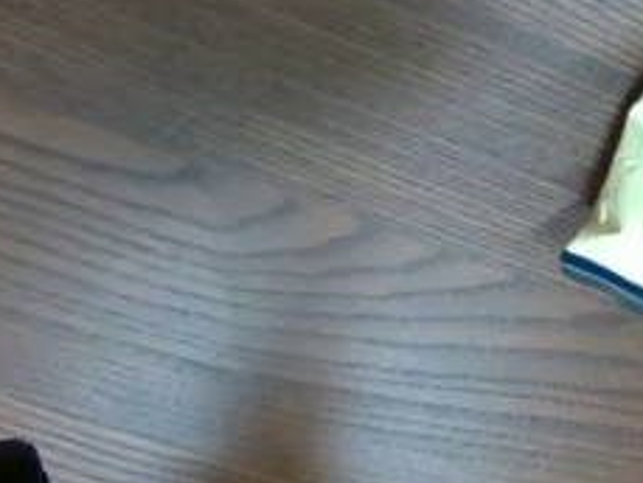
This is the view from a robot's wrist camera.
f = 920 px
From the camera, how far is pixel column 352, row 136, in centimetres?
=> 34.0 cm.
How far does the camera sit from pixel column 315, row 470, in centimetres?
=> That's 39.9 cm.
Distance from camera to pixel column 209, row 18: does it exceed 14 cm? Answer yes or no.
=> yes
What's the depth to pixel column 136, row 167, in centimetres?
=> 35.0 cm or so.
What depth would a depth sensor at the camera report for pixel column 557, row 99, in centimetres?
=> Estimated at 32.8 cm.
